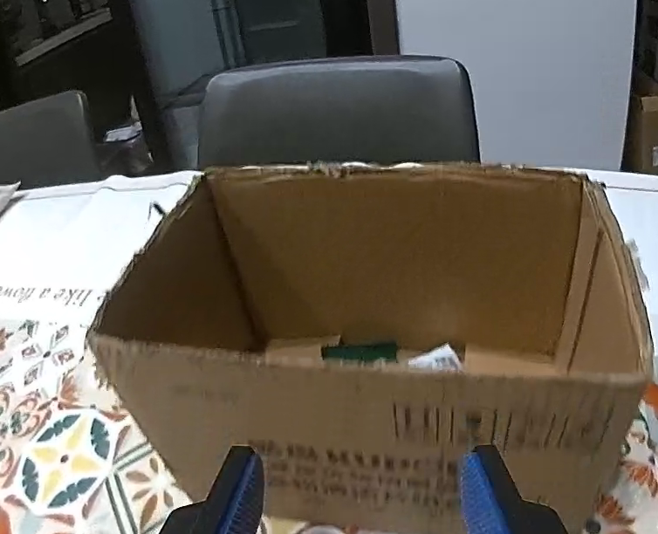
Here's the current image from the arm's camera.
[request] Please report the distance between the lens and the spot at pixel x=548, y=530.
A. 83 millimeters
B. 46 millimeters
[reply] A. 83 millimeters
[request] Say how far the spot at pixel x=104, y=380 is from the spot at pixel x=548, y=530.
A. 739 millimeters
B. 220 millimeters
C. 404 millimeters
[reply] C. 404 millimeters
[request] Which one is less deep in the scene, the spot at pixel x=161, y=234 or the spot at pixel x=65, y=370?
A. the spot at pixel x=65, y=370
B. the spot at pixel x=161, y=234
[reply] B. the spot at pixel x=161, y=234
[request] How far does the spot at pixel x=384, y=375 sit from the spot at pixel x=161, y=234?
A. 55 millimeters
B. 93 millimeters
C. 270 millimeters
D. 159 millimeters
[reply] D. 159 millimeters
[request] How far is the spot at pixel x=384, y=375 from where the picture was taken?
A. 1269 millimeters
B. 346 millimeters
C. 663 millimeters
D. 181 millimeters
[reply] D. 181 millimeters
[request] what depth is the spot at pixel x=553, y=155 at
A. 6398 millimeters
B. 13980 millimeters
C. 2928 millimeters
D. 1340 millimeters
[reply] D. 1340 millimeters
